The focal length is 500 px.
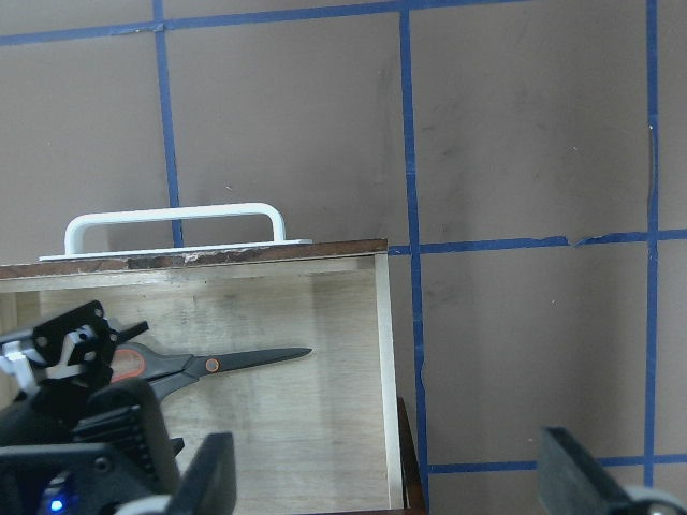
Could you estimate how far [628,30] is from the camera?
0.48m

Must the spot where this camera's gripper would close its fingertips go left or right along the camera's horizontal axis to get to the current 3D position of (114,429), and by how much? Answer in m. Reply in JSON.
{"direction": "left", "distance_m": 0.118}

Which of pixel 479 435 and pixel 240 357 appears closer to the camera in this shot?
pixel 240 357

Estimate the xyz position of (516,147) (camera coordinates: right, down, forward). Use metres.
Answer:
(0.166, -0.106, 0.493)

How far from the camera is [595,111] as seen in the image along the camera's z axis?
486 millimetres

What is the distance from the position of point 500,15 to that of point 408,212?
210mm

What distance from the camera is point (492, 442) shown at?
1.729 ft

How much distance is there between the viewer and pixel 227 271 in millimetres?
365

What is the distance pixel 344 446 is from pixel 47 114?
1.447 ft

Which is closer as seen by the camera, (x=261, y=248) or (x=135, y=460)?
(x=135, y=460)

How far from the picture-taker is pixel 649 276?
50.2 cm

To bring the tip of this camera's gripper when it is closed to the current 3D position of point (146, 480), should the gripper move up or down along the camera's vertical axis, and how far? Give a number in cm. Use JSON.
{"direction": "down", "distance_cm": 3.6}

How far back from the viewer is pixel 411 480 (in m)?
0.37

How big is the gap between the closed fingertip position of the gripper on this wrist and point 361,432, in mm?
258

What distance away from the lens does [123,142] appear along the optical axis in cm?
50.8

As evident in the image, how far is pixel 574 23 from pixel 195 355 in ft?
1.53

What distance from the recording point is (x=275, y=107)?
0.50m

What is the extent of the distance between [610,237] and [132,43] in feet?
1.70

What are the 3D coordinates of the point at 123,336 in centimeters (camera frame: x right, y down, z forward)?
(-15.8, 5.7, 34.7)

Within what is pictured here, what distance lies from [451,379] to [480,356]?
0.126ft

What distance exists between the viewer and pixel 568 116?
0.49m

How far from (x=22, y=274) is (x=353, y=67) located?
0.34 m

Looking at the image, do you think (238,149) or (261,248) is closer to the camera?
(261,248)

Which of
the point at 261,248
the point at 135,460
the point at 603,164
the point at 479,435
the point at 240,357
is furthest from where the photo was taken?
the point at 479,435

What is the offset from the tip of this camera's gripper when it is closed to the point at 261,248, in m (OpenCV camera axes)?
(-0.072, -0.064, 0.181)

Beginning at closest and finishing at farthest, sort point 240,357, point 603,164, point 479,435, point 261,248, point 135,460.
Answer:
point 135,460 < point 261,248 < point 240,357 < point 603,164 < point 479,435

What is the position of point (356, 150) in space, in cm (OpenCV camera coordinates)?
(0.7, -10.4, 50.0)
